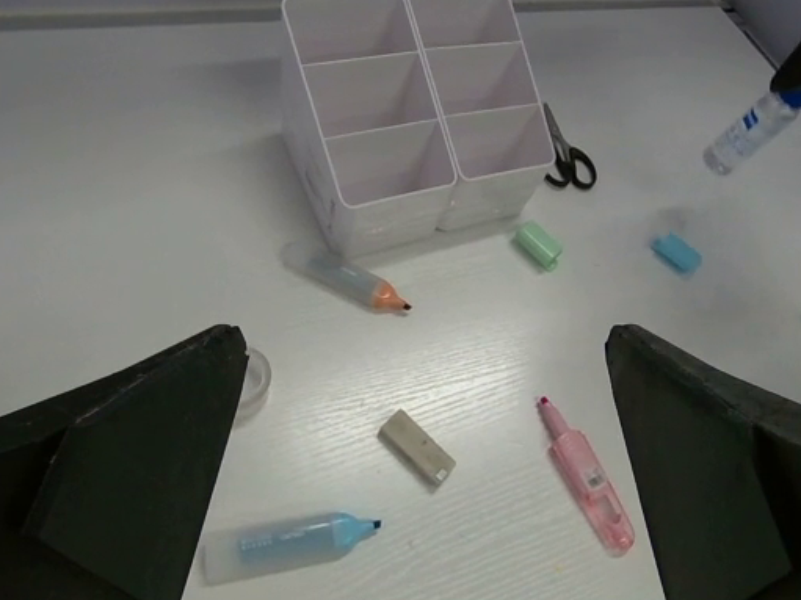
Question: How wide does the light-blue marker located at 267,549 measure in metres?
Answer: 0.026 meters

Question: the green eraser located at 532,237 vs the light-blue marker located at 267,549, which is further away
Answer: the green eraser

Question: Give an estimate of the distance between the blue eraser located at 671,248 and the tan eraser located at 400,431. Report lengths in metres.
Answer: 0.310 meters

